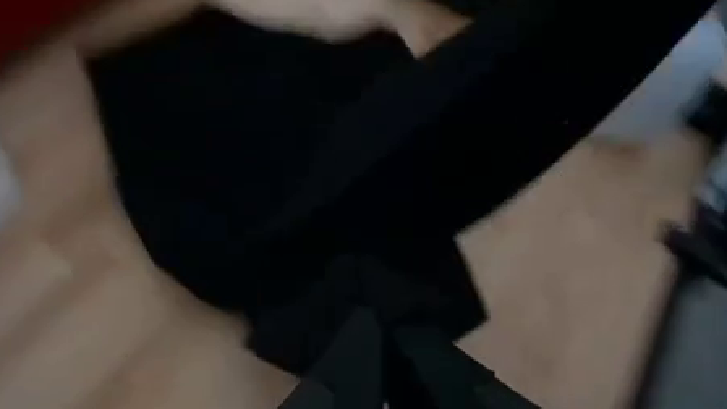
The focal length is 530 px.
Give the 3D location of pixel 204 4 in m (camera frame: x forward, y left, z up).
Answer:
(0.637, 0.192, 0.241)

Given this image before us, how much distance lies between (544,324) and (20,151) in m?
0.50

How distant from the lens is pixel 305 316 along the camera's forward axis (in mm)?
390

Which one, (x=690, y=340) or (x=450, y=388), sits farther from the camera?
(x=690, y=340)

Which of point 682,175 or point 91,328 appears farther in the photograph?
point 682,175

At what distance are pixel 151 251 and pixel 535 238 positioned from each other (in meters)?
0.35

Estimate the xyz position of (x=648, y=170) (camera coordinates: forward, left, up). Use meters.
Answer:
(0.580, -0.306, 0.036)

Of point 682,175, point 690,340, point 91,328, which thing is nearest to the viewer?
point 91,328

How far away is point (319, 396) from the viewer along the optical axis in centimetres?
6.5

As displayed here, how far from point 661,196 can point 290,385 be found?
431 millimetres

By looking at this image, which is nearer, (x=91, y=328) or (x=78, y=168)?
(x=91, y=328)

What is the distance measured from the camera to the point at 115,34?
58.1 cm

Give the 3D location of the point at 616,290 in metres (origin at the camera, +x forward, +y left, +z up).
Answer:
(0.482, -0.230, -0.079)

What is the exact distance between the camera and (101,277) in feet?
1.35

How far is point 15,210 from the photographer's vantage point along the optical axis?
0.43 m

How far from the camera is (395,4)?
2.276 ft

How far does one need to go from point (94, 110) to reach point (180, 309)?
239mm

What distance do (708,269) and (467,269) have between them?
241 millimetres

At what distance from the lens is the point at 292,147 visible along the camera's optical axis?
1.719 feet

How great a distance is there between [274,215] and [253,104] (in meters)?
0.15

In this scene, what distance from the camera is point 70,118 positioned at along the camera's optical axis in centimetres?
50.2

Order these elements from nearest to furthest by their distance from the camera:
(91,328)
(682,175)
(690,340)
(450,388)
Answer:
1. (450,388)
2. (91,328)
3. (690,340)
4. (682,175)

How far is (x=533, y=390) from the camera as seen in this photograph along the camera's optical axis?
413 millimetres
